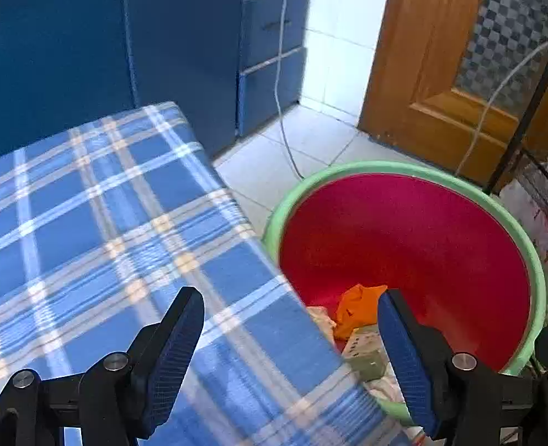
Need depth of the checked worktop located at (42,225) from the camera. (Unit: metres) 0.226 m
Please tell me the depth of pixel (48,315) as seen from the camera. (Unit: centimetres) 18.0 cm
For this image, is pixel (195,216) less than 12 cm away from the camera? no
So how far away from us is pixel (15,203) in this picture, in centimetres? 23.8 cm
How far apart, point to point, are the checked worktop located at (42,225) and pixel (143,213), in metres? 0.090 m
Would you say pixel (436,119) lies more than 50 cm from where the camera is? yes
